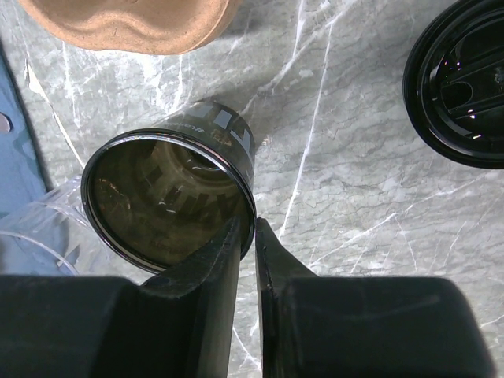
[request] Say how far the tool tip is from the black lid. Reply in plain English.
[reply] From the end effector fingertips to the black lid it is 140 mm.
